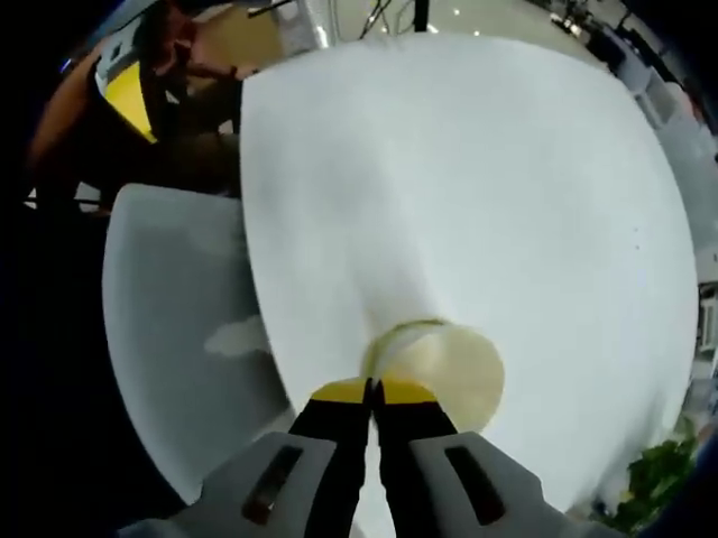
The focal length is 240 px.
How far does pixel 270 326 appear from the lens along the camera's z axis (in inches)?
9.51

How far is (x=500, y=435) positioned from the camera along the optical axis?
209 millimetres

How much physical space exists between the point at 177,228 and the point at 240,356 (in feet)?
0.551

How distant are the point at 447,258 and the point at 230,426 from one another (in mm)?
314

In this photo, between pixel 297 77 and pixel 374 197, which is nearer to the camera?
pixel 374 197

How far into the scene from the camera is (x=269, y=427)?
24.7 centimetres

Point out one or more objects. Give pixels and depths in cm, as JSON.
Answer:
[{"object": "white chair", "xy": [169, 314], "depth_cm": 17.6}]

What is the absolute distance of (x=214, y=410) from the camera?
192 millimetres

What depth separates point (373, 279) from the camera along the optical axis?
23.7 cm

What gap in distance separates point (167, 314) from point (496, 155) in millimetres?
413

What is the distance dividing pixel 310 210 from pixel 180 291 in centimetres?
17.1

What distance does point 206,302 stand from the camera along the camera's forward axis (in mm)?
221

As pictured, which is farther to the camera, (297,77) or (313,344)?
(297,77)

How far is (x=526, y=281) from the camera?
224mm

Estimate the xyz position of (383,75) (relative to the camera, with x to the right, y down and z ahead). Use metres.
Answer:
(0.019, -0.290, 0.260)

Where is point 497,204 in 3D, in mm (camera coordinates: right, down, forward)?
(143, -77, 233)

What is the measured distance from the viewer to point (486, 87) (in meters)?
0.247
